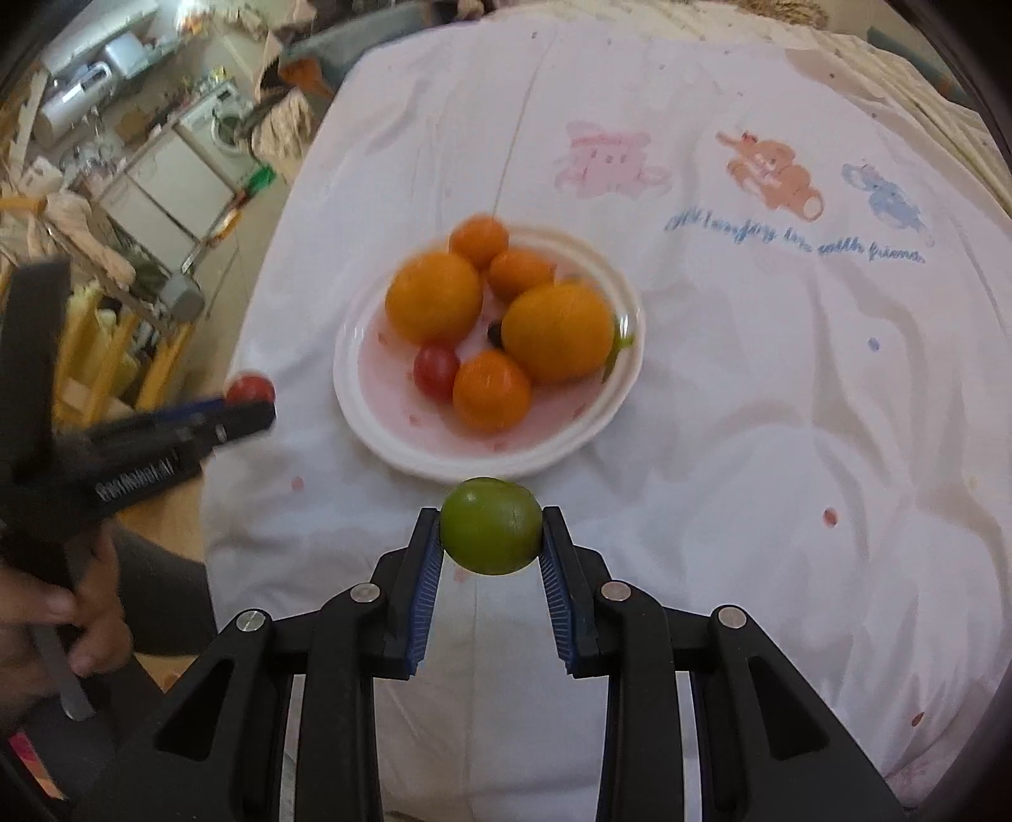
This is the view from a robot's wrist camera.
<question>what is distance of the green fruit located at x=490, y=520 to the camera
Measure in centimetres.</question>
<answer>Roughly 11.0 cm from the viewpoint.</answer>
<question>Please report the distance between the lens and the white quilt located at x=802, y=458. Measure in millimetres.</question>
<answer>I'd say 163 mm.</answer>
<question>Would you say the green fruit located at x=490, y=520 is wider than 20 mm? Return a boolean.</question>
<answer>True</answer>
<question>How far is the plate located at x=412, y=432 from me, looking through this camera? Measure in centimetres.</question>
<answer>The depth is 23.0 cm.</answer>
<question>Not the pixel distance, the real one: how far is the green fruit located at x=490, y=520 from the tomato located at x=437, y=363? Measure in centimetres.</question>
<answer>Close to 13.5 cm.</answer>
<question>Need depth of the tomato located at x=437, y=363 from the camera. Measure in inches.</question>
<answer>Maybe 8.9 in.</answer>
